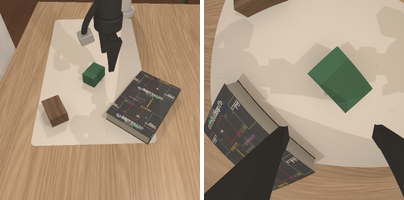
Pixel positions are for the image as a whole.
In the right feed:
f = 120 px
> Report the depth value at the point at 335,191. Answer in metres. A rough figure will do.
About 0.23 m from the camera.
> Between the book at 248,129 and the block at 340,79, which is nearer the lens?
That would be the block.
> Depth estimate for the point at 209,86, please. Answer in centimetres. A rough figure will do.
That's 19 cm.
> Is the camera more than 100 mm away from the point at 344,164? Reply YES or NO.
YES.
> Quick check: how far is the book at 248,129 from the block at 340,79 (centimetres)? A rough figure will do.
approx 14 cm
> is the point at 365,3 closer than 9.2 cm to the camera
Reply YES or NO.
NO.
